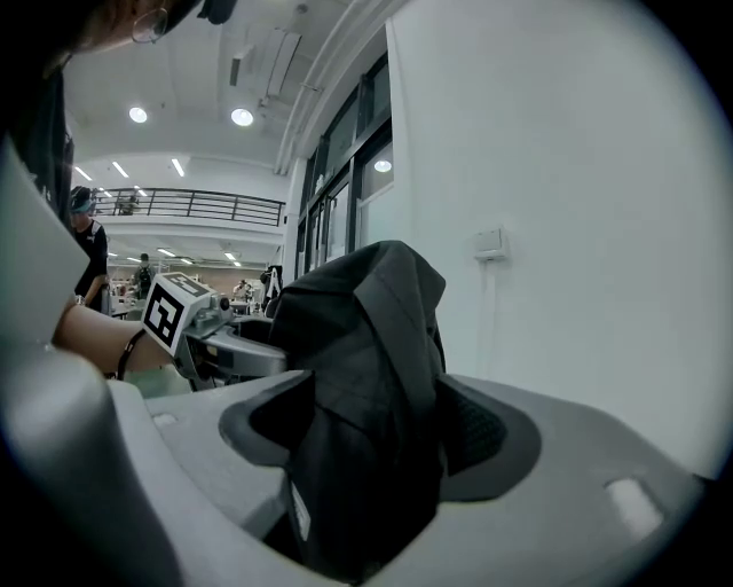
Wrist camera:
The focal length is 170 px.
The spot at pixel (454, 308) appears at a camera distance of 51 centimeters.
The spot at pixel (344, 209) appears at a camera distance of 201 centimeters.
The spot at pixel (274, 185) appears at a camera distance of 438 centimeters.
